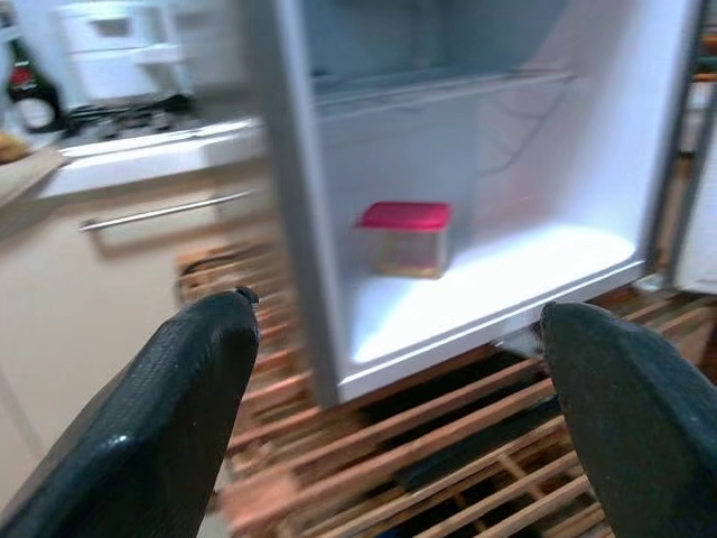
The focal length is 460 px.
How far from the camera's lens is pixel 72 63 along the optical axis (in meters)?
0.865

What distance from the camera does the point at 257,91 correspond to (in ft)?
0.899

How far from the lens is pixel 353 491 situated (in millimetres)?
335

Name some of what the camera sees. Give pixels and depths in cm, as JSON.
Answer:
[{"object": "container", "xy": [406, 238], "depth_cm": 48.4}]

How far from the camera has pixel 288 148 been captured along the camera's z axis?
11.43 inches

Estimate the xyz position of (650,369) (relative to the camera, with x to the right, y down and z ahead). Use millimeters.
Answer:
(43, 15, 67)

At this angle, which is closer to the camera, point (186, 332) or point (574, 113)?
point (186, 332)

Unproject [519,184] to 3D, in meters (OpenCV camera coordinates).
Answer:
(0.218, -0.120, 0.633)

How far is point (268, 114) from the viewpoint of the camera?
10.89 inches

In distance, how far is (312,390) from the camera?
1.261 ft

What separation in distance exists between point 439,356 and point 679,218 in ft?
0.952

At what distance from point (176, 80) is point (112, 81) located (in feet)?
0.380

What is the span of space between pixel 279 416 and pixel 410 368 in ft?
0.447

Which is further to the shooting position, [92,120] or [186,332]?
[92,120]

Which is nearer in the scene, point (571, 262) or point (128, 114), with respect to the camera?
point (571, 262)

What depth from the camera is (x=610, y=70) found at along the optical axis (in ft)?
1.559

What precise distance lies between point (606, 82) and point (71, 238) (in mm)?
722

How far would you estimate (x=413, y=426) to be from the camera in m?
0.384
